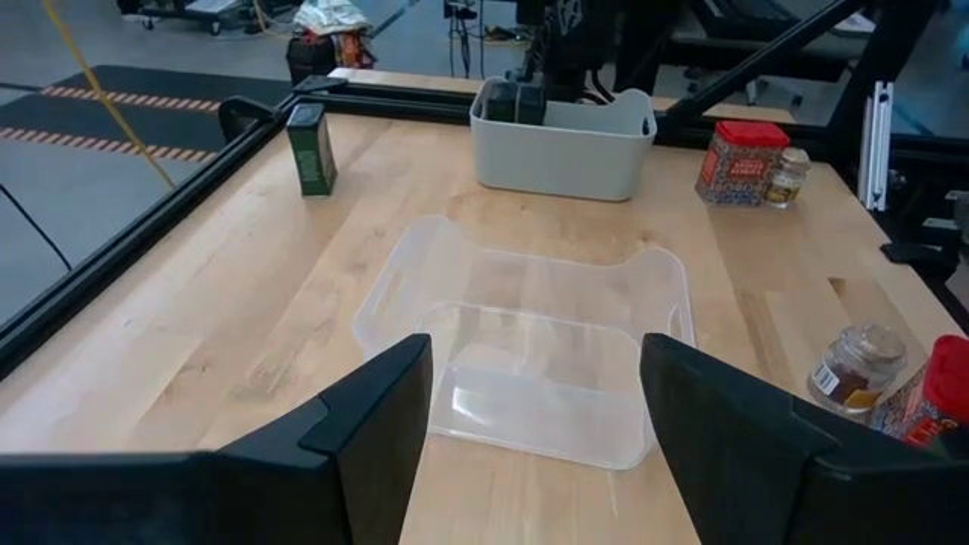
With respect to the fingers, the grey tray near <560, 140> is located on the right.
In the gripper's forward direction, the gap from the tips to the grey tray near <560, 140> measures forty-two centimetres.
